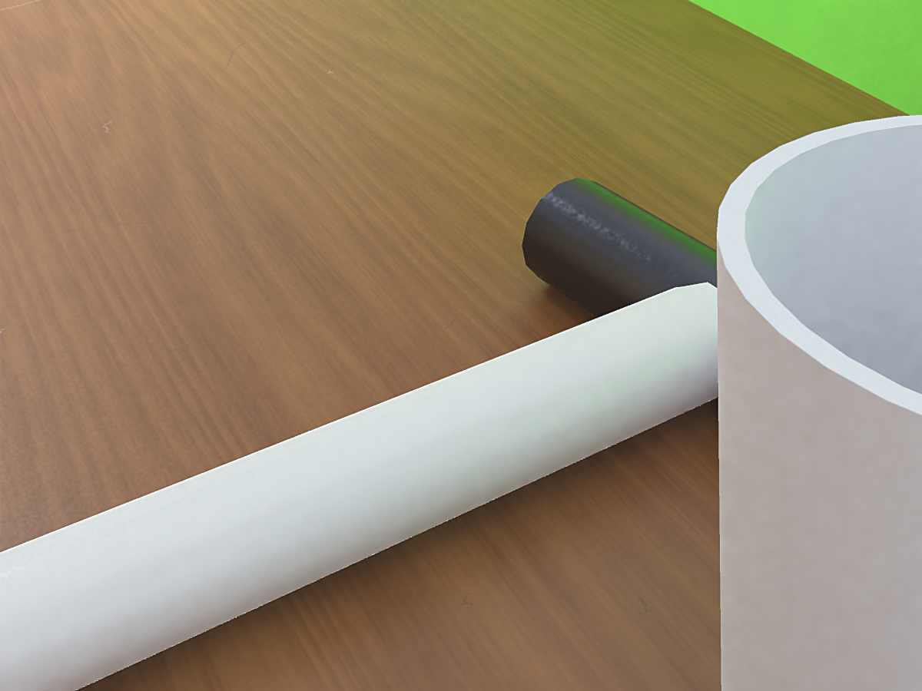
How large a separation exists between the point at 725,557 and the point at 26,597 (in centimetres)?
10.5

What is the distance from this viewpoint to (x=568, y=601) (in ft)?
0.761

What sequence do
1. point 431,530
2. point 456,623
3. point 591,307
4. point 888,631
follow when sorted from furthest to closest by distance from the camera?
point 591,307 > point 431,530 > point 456,623 > point 888,631

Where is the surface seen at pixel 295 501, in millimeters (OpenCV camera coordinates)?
(-28, 26, 219)

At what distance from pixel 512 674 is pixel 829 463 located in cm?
10.2

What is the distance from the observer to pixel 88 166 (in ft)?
1.238

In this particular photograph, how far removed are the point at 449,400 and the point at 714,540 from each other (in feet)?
0.186

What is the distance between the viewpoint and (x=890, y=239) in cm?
17.7

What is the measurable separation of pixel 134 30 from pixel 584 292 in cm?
24.7

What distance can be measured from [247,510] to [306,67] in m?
0.257

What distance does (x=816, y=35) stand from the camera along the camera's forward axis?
68.8 centimetres

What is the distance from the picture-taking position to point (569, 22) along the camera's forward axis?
18.93 inches

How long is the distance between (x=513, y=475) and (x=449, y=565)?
0.020 metres

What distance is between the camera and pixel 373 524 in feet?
0.743

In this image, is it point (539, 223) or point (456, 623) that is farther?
point (539, 223)

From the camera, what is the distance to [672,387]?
0.260 m

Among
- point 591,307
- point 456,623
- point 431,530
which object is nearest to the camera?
point 456,623

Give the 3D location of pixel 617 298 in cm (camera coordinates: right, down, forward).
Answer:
(3.4, -1.0, 28.9)

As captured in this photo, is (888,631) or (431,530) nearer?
(888,631)

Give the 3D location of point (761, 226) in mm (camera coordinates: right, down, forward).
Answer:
(36, -14, 159)

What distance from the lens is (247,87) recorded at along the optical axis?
42.8 cm

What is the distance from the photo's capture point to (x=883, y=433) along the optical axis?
0.121m
